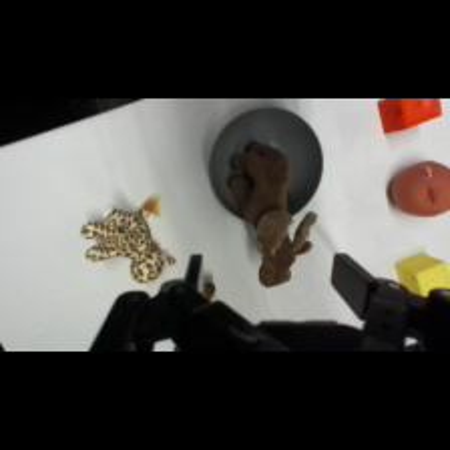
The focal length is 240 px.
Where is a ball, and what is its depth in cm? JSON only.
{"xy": [422, 187], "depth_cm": 39.0}
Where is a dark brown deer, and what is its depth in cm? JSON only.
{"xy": [268, 201], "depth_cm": 36.0}
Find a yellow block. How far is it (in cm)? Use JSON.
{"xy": [422, 274], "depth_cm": 43.4}
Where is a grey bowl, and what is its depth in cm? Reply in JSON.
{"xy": [302, 141], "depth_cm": 40.1}
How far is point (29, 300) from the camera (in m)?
0.466
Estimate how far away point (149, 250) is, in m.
0.424
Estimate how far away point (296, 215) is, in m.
0.458
